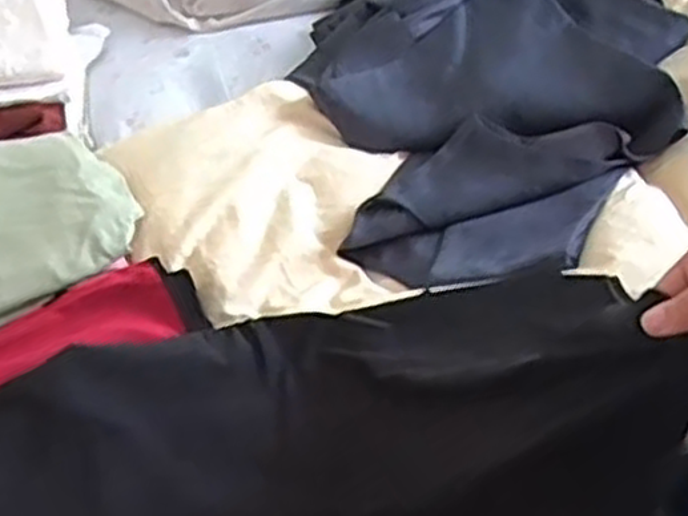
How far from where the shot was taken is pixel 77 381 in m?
0.653

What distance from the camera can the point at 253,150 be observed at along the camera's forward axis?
861 mm

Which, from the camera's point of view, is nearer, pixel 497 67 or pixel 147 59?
pixel 497 67

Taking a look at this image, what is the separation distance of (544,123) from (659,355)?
39.0cm

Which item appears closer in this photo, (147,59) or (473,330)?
(473,330)

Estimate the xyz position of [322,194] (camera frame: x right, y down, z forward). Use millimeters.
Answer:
(-17, -56, 835)

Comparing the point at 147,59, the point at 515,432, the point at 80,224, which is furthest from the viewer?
the point at 147,59

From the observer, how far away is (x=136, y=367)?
669 mm

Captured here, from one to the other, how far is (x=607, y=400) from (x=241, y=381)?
26.9cm

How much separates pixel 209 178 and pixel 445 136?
0.211 meters

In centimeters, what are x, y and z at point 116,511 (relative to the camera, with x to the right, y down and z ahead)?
(-13.6, 15.3, 61.4)

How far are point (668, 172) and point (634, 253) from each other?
0.445 feet

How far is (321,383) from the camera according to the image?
0.676 meters

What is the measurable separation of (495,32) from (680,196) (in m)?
0.251

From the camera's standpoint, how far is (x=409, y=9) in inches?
36.50

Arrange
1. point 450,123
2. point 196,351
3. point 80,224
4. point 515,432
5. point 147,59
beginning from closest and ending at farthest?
point 515,432 → point 196,351 → point 80,224 → point 450,123 → point 147,59

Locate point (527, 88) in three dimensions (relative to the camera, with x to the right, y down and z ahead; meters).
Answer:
(0.170, -0.158, 0.862)

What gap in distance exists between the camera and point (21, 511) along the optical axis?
599mm

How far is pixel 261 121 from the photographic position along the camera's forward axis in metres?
0.886

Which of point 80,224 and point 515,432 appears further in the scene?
point 80,224

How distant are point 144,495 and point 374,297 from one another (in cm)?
23.5

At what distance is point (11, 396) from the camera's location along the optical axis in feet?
2.089

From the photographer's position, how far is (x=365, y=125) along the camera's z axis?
2.887 feet
